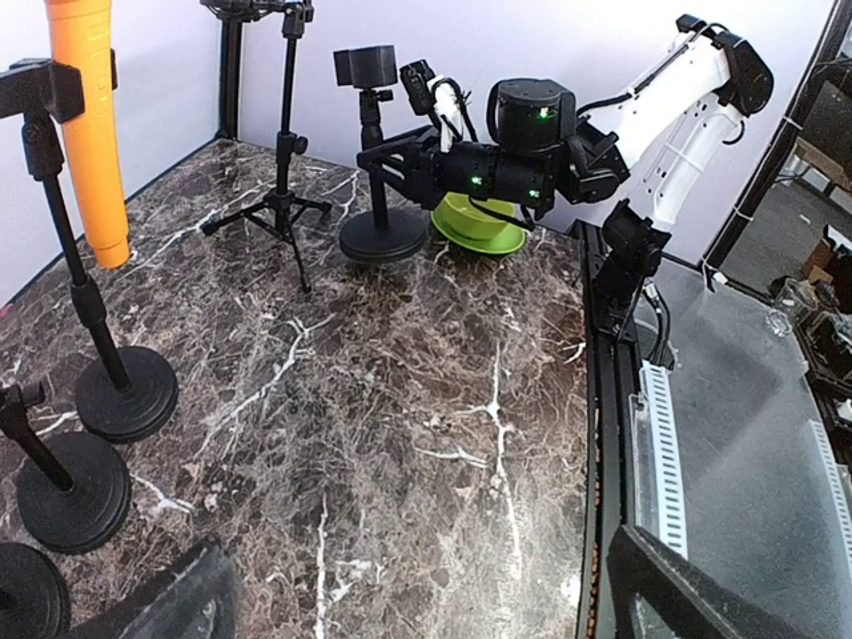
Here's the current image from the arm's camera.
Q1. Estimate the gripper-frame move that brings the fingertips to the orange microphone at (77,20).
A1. 0.169 m to the left / 0.162 m up / 0.130 m forward.

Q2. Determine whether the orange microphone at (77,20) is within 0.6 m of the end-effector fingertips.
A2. Yes.

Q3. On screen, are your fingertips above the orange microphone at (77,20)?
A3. No.

